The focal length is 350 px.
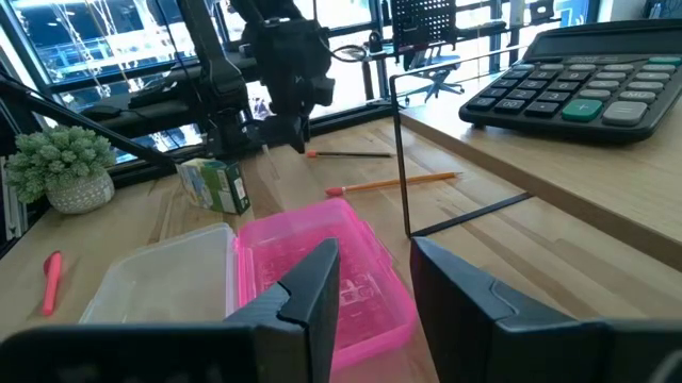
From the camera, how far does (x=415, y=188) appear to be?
0.486 m

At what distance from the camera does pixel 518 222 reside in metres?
0.381

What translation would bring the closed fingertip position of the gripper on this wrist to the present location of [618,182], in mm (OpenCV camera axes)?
(119, -24, 54)

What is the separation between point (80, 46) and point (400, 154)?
357.0 centimetres

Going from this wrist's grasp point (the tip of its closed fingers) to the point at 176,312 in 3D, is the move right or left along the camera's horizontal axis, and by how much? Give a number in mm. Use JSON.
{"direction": "left", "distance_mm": 179}

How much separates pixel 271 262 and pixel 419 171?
267 millimetres

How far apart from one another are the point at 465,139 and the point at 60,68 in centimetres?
378.2

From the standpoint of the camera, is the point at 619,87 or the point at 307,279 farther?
the point at 619,87

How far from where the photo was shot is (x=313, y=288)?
71mm

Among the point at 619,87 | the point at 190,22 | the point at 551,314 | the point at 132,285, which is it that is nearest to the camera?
the point at 551,314

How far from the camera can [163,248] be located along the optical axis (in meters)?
0.389

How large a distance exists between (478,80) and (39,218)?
3721mm

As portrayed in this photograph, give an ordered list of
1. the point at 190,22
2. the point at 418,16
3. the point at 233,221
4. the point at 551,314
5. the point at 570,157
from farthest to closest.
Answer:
1. the point at 418,16
2. the point at 190,22
3. the point at 233,221
4. the point at 570,157
5. the point at 551,314

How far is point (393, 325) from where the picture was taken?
0.935ft

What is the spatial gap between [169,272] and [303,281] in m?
0.379

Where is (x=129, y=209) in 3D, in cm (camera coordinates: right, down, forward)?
(-36.5, 2.6, 57.5)

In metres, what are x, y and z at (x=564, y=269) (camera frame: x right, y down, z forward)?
(0.197, 0.070, 0.312)

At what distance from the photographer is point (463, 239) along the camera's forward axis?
1.224 feet

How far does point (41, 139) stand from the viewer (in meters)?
0.528

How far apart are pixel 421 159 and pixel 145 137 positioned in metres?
0.801

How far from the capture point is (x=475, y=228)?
38.6cm

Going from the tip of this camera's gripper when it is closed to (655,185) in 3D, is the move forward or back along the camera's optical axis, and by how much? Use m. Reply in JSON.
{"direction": "forward", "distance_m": 0.047}

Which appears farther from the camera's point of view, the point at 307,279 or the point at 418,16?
the point at 418,16

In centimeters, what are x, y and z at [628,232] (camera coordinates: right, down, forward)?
(11.6, 1.6, 14.2)

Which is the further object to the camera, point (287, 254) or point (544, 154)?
point (287, 254)

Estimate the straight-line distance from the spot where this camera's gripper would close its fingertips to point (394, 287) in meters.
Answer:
0.194

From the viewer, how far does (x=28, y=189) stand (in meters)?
0.518
